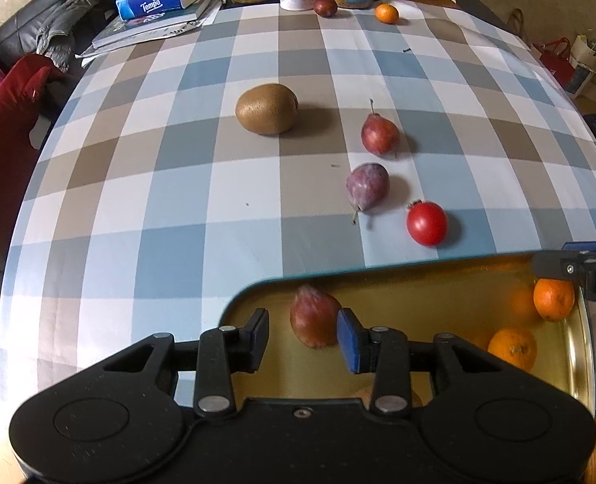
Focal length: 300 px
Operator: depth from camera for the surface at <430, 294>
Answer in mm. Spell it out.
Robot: Two hundred sixteen millimetres
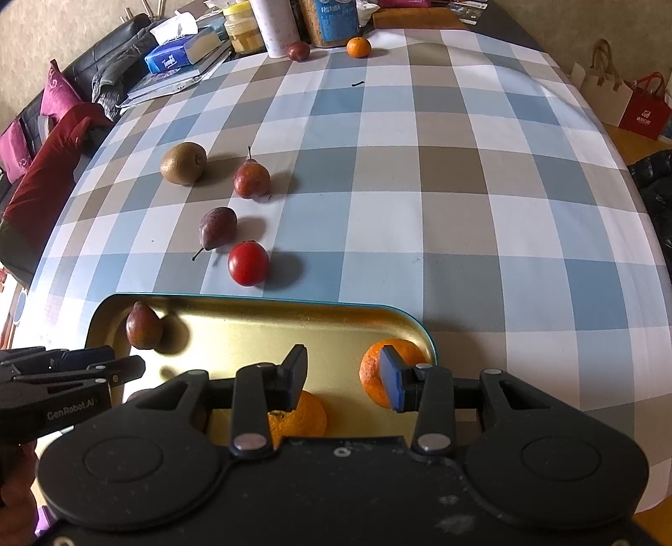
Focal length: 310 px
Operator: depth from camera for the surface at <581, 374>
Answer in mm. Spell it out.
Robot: One hundred eighty-one millimetres
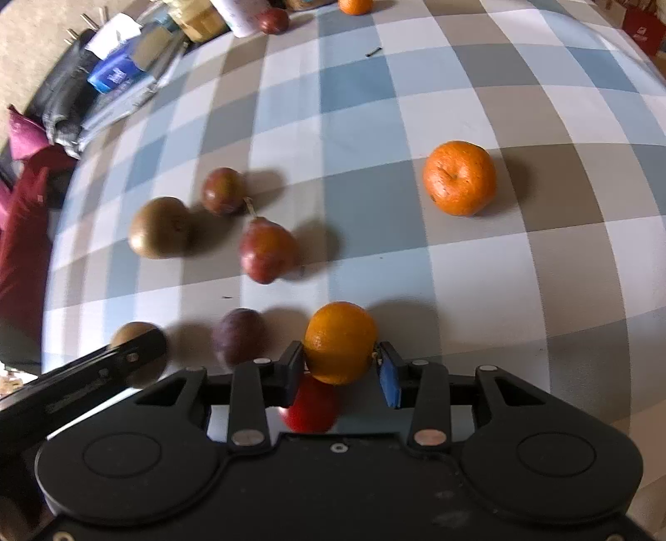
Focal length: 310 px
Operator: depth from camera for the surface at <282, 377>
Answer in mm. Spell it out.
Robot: Ninety-nine millimetres
